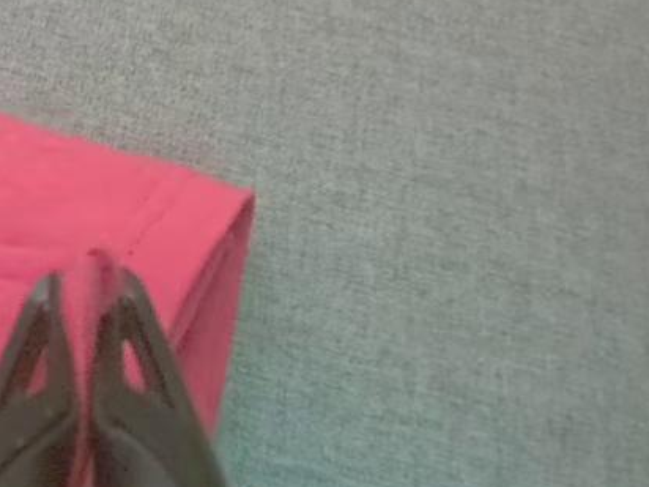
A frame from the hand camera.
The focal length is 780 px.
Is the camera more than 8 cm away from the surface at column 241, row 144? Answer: Yes
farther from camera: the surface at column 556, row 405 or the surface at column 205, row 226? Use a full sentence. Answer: Given the surface at column 556, row 405 and the surface at column 205, row 226, the farther one from the lens is the surface at column 556, row 405.
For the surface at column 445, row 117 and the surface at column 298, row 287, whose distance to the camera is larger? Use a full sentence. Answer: Of the surface at column 445, row 117 and the surface at column 298, row 287, the more remote from the camera is the surface at column 445, row 117.
